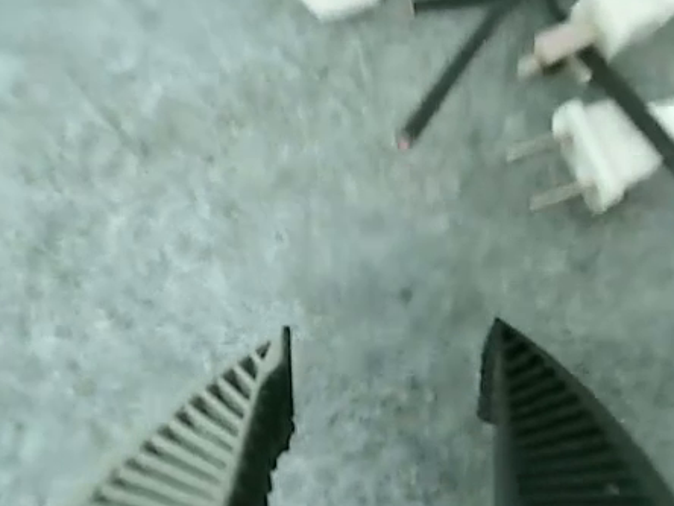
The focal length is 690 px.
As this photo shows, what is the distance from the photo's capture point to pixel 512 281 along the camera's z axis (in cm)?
13.5

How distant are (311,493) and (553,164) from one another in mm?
80

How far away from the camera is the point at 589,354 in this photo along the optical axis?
132 millimetres

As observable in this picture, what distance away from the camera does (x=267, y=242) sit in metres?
0.141

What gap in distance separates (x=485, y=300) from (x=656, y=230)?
3.6 cm

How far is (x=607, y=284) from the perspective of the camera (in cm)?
13.3

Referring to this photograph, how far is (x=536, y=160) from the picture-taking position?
0.137m

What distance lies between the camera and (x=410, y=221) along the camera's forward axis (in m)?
0.138

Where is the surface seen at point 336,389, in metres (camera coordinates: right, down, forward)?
(0.000, 0.027, 0.137)

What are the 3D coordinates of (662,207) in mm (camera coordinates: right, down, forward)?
(63, -9, 133)

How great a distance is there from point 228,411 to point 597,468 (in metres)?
0.049

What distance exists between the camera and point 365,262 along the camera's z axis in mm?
138

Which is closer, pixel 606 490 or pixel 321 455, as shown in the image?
pixel 606 490

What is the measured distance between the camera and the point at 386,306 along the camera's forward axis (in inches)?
5.40

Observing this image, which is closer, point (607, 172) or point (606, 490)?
point (606, 490)

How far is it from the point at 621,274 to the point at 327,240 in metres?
0.058

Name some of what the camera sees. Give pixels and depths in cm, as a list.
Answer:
- white plug [617,146]: 12.4 cm
